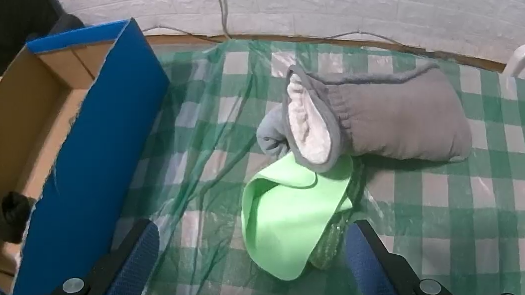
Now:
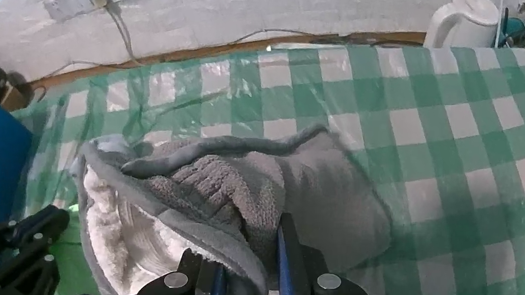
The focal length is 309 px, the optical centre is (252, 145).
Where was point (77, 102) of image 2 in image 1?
[235, 60]
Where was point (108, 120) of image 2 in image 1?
[272, 84]
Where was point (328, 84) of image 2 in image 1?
[465, 94]
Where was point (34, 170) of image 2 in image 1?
[183, 118]
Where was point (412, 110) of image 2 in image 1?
[517, 127]
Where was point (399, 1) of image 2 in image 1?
[483, 30]
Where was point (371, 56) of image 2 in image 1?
[494, 79]
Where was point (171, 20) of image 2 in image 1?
[275, 4]
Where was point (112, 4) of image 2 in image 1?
out of view
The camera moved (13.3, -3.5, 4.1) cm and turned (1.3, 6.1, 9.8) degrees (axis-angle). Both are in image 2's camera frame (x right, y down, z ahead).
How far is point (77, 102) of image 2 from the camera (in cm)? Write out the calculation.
In image 1: (235, 60)
Lens distortion: too large to triangulate
Depth ≈ 32.2 cm
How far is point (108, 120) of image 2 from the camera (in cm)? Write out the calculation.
In image 1: (272, 84)
Lens distortion: too large to triangulate
Depth ≈ 30.9 cm
